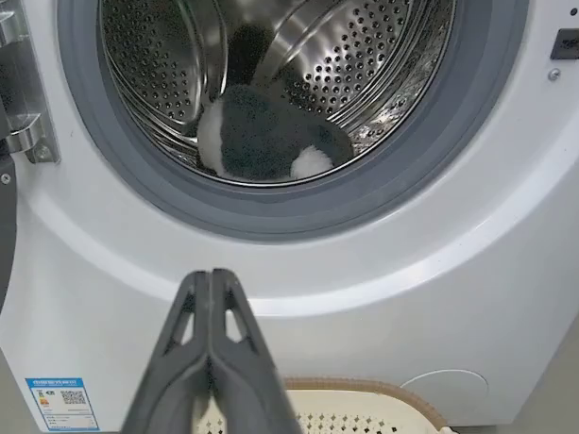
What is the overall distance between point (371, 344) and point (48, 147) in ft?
1.299

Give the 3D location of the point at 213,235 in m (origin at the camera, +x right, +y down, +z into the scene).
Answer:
(-0.077, 0.018, 0.469)

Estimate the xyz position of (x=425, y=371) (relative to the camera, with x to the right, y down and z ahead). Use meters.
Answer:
(0.161, 0.185, 0.566)

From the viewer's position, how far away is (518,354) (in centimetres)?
57.3

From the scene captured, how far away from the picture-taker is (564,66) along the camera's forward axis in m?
0.431

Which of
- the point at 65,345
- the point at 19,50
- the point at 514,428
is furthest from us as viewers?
the point at 514,428

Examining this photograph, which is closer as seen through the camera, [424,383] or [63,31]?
[63,31]

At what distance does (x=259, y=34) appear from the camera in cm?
47.7

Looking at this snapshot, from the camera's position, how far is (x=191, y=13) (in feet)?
1.481

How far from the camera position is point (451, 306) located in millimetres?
519

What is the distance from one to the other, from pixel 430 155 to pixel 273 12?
0.652 ft

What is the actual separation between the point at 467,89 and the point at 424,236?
0.458 feet

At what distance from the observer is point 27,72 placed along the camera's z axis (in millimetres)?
369

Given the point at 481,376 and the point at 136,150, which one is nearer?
the point at 136,150

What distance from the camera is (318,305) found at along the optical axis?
0.501 m

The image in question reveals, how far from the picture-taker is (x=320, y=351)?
52.5 centimetres

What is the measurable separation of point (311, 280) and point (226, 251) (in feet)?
0.318

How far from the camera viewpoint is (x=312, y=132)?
508 mm

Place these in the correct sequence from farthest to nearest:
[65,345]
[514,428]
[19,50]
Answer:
[514,428]
[65,345]
[19,50]

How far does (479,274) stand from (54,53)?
44.9 cm

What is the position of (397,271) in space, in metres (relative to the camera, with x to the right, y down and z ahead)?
(0.110, 0.058, 0.505)

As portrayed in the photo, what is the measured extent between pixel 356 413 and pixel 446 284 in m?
0.183

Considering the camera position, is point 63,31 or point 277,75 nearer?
point 63,31
